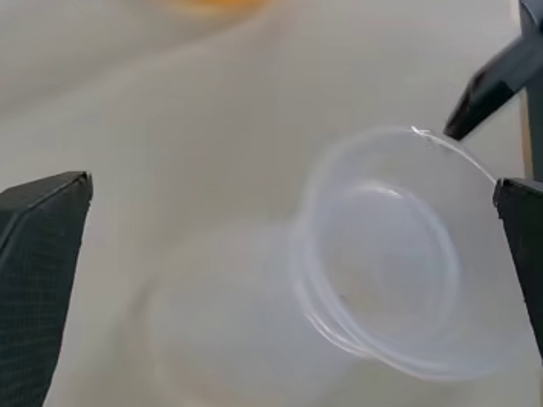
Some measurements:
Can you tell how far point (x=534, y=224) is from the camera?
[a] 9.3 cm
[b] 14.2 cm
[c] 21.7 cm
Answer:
a
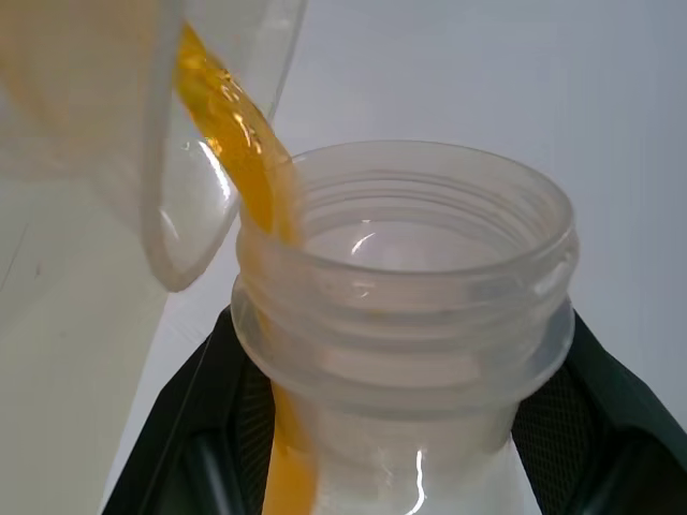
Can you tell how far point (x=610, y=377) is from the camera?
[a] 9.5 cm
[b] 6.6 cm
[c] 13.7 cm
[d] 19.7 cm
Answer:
b
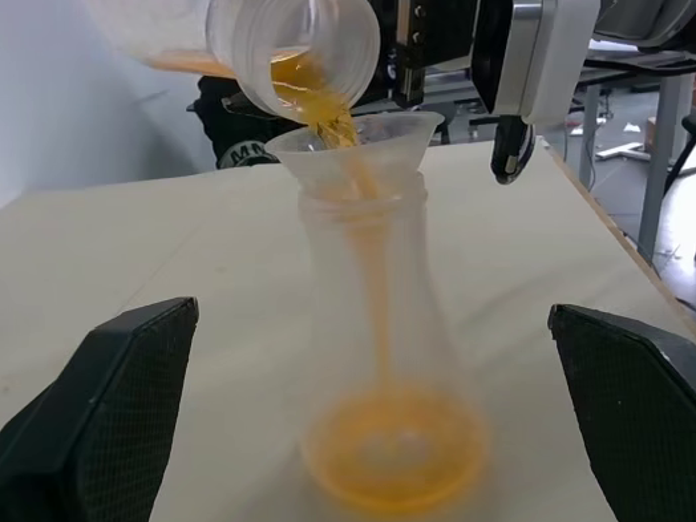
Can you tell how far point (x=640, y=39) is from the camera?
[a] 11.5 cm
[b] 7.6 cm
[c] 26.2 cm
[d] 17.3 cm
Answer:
c
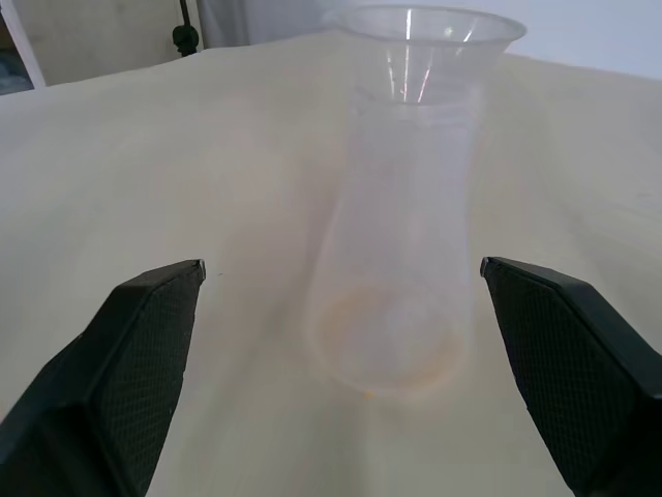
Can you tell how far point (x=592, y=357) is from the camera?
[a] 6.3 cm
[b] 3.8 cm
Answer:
a
